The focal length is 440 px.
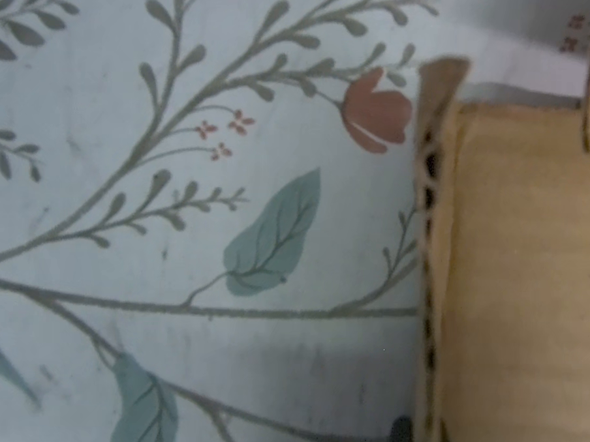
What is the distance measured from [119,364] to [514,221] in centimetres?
9.4

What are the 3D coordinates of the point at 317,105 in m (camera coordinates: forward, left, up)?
(0.100, -0.006, 0.024)

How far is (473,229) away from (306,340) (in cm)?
4.4

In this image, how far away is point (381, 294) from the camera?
0.324 feet

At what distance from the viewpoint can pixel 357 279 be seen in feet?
0.329

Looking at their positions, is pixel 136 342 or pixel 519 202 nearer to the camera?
pixel 519 202

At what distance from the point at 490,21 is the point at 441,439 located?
0.270 ft

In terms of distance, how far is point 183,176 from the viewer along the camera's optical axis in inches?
4.29

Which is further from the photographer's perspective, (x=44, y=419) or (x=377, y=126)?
(x=44, y=419)

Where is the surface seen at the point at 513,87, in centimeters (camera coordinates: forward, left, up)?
(8.7, -4.8, 2.8)

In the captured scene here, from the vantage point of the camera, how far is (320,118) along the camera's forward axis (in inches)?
3.93

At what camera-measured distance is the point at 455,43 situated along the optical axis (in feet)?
0.296

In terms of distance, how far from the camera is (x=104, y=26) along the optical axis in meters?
0.111

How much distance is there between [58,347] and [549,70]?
125mm

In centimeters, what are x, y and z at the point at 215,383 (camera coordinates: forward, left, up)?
(11.1, 1.6, -3.4)

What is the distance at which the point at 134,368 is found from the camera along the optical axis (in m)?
0.116

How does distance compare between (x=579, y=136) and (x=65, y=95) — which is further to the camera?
(x=65, y=95)

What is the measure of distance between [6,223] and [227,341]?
5.6 cm

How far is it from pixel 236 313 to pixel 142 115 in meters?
0.047

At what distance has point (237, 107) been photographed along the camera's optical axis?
105mm

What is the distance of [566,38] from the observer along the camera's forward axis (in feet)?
0.274
